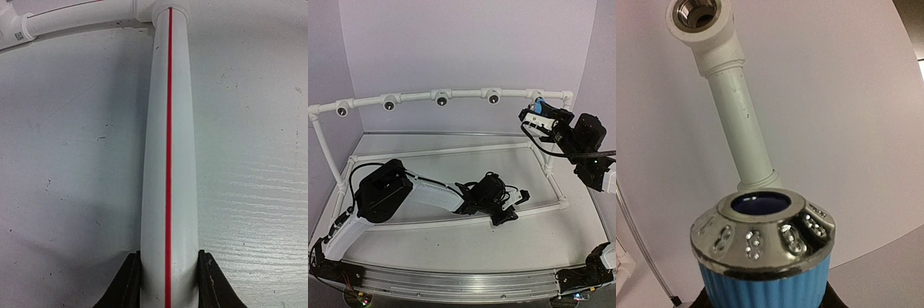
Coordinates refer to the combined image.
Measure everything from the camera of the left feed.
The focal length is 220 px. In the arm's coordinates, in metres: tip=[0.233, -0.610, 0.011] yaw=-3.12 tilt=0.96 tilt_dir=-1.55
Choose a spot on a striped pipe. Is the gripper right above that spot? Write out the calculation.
Striped pipe: pixel (167, 160)
Going straight down, the gripper lands at: (173, 260)
Gap right in the image ~ -0.002 m
Gap up in the image ~ 0.042 m
Image right, in the arm's axes = (cos(yaw), sin(yaw)) = (cos(-3.12), sin(-3.12)) = (-1.000, -0.022)
Image up, in the arm's axes = (-sin(yaw), cos(yaw)) = (0.022, -1.000)
Move = gap right * image right + gap up * image up = -0.002 * (-1.000, -0.022) + 0.042 * (0.022, -1.000) = (0.003, -0.042) m
Target = tip + move = (0.233, -0.610) + (0.003, -0.042) = (0.236, -0.652) m
Distance to move = sqrt(0.003**2 + (-0.042)**2) = 0.042 m
Lined up (within 0.02 m)? 0.042 >= 0.02, so no
